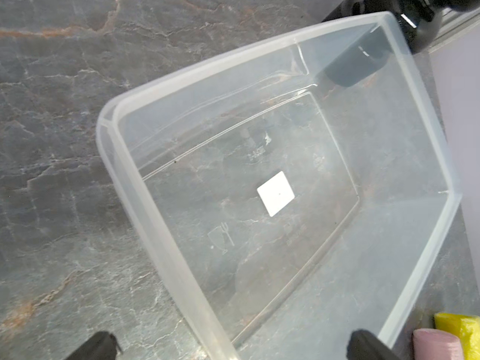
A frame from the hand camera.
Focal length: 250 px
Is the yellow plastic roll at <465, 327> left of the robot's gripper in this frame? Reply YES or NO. NO
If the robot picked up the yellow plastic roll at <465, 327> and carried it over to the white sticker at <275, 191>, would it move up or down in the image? up
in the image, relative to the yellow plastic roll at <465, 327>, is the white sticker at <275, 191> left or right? left
